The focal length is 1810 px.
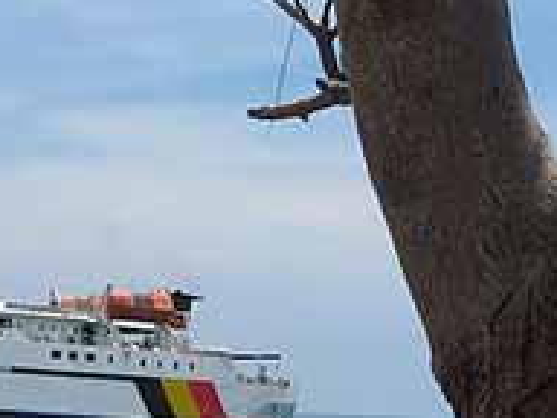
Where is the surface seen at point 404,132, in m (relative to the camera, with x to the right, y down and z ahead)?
(0.15, -0.09, 2.24)

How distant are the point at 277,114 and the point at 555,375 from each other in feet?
2.52

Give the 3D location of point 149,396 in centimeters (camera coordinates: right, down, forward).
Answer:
(-558, 809, 7950)

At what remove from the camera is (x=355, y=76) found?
229 cm

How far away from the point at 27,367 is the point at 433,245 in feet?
247

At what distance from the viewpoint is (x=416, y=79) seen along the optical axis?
7.33ft

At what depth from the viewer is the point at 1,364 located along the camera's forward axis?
250ft

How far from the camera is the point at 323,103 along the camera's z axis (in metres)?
2.65

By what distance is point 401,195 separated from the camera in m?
2.24

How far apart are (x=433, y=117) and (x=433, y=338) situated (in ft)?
0.86

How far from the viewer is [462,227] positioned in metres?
2.21

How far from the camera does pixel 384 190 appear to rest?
2.26m

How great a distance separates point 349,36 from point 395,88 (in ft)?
0.30

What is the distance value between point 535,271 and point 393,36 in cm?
32

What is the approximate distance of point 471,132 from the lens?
87.3 inches

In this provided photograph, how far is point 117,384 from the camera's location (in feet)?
256

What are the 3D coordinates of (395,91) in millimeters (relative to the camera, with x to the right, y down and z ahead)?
(137, -142, 2247)
